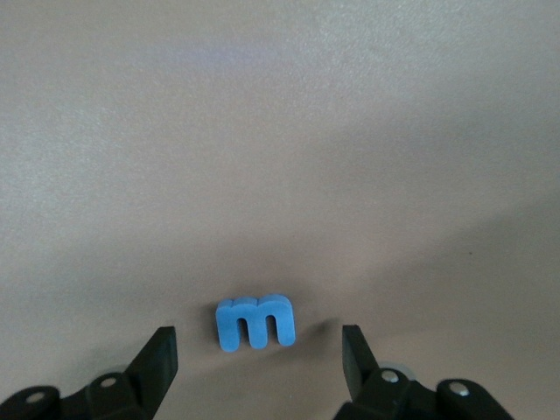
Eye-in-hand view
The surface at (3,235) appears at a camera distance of 16.0 cm.
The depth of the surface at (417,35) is 14.9 cm.
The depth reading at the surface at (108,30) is 14.6 cm.
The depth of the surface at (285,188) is 15.9 cm.
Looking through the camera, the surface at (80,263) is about 16.3 cm away.
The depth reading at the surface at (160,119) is 15.3 cm.
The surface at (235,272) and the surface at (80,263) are 7.6 cm apart.
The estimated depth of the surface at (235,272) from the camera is 16.5 cm.
